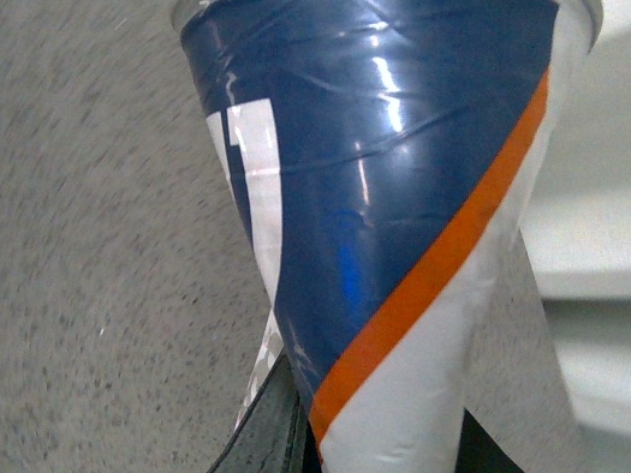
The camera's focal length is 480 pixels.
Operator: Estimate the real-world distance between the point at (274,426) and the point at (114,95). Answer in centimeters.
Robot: 20.6 cm
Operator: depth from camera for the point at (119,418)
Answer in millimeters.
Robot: 210 mm
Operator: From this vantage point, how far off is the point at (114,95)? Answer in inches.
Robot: 8.9 in
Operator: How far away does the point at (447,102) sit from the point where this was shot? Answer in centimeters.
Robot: 6.3 cm
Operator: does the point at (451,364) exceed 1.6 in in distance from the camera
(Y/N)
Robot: Y
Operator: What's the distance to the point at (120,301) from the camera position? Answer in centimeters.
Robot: 21.7 cm
